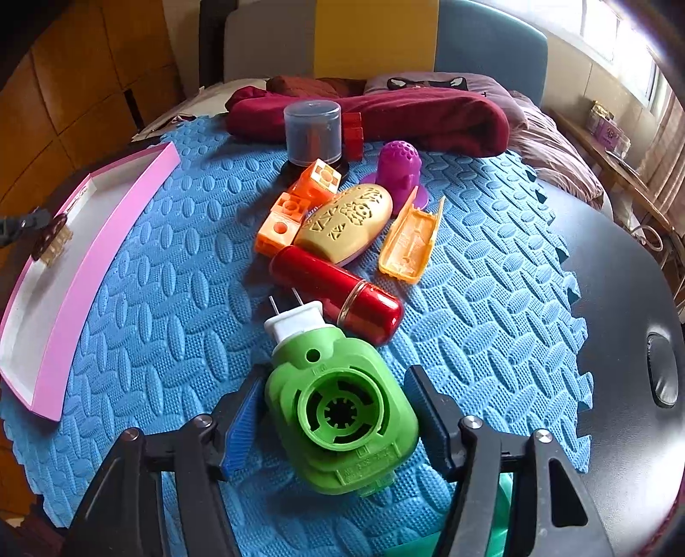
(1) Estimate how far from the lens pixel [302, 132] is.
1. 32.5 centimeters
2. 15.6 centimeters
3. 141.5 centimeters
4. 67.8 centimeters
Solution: 2
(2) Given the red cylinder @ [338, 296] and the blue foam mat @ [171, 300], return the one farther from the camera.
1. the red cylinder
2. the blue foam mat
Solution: 2
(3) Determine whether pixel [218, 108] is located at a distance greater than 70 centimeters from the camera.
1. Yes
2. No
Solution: 2
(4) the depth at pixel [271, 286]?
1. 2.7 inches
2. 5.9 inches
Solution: 2
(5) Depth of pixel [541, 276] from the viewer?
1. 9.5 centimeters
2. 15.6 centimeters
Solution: 2
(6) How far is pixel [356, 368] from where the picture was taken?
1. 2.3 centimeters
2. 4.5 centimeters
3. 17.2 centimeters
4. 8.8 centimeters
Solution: 4
